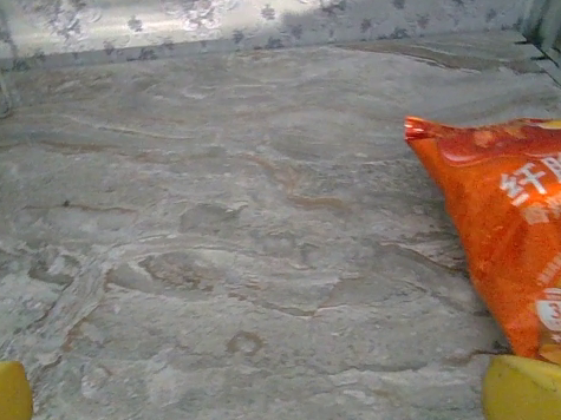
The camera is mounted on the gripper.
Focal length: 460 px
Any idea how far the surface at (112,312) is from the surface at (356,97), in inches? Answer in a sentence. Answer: The actual distance between the surface at (112,312) and the surface at (356,97) is close to 8.6 inches.
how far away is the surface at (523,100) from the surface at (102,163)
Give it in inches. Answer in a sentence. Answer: The surface at (102,163) and the surface at (523,100) sit about 11.1 inches from each other.
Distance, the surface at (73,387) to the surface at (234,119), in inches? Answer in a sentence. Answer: The segment joining the surface at (73,387) and the surface at (234,119) has a length of 7.6 inches.
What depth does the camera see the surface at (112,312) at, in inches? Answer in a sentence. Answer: The depth at the surface at (112,312) is 8.0 inches.
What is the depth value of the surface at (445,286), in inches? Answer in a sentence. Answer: From the lens, the surface at (445,286) is about 8.3 inches away.
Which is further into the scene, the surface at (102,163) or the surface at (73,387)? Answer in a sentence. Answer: Comparing the surface at (73,387) and the surface at (102,163), the more distant object is the surface at (102,163).
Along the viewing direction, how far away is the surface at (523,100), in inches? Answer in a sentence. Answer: The z-distance from the camera to the surface at (523,100) is 12.6 inches.
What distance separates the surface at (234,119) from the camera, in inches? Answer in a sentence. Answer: Relative to the camera, the surface at (234,119) sits at a depth of 12.2 inches.
